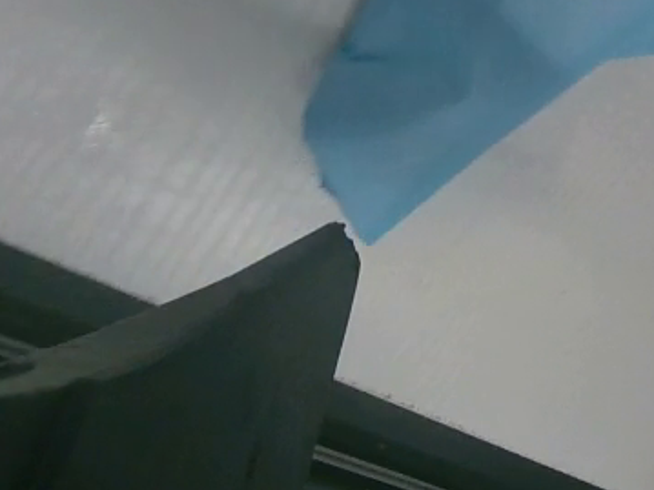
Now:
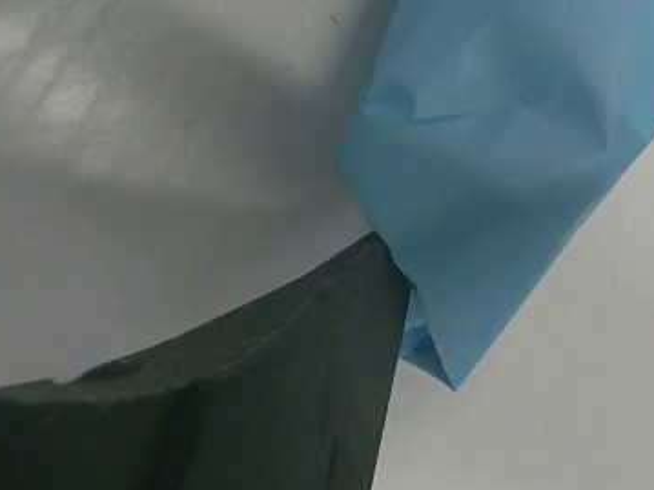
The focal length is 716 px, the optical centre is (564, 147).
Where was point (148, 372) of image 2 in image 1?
on the gripper
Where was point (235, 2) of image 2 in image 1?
out of view
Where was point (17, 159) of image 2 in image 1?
[230, 59]
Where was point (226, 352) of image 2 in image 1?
on the gripper
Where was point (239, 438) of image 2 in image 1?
on the gripper
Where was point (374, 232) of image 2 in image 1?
on the gripper
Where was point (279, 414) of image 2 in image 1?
on the gripper
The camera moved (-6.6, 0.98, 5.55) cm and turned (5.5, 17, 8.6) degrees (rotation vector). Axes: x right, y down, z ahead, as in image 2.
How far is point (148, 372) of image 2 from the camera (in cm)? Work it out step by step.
In image 1: it moves with the camera, so can't triangulate
Depth ≈ 7.2 cm
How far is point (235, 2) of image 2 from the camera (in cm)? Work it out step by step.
In image 1: out of view, so can't triangulate
Depth ≈ 13.6 cm
